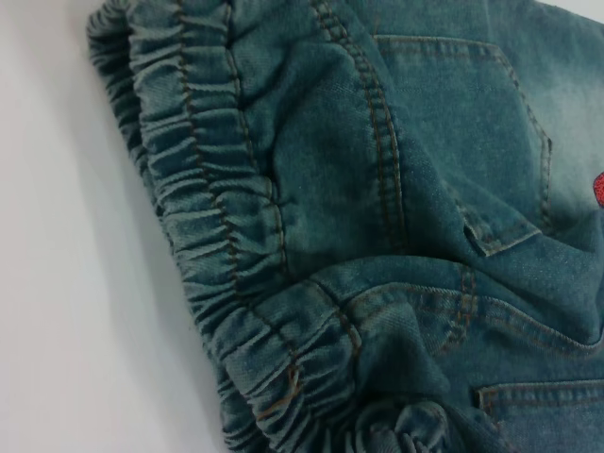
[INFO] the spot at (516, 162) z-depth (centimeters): 29.9
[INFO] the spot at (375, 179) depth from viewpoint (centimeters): 23.7
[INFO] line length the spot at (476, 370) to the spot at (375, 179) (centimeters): 9.2
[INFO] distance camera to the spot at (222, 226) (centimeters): 20.7
